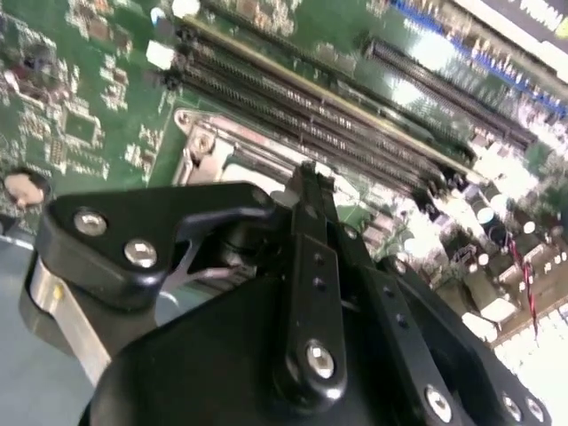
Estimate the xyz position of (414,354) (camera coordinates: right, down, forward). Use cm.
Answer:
(2.7, 3.0, 7.2)

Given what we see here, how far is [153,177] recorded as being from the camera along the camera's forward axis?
188 millimetres

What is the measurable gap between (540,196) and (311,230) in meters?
0.15

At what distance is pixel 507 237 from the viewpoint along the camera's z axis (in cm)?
18.2

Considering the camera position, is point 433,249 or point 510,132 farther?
point 433,249

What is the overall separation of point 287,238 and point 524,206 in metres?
0.15

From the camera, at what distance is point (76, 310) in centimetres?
6.8

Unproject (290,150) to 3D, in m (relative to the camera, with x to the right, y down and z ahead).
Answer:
(0.004, -0.030, 0.173)

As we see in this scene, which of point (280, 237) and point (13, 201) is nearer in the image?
point (280, 237)

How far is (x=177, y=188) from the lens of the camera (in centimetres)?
9.7

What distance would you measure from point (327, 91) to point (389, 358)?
0.09 meters

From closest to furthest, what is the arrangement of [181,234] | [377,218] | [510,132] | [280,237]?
[181,234] → [280,237] → [510,132] → [377,218]

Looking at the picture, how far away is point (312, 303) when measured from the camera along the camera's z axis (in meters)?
0.07

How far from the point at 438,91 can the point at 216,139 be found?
101 mm

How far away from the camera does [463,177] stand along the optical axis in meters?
0.16

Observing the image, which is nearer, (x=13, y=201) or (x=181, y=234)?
(x=181, y=234)

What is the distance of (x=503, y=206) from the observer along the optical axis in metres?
0.19

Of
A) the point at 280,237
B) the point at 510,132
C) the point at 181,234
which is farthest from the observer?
the point at 510,132

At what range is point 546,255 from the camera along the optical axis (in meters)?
0.19

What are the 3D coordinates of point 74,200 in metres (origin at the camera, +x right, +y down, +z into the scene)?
(-0.045, -0.002, 0.076)

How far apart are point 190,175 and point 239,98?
48mm

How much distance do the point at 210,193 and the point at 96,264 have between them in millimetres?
41

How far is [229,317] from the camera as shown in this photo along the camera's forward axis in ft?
0.23
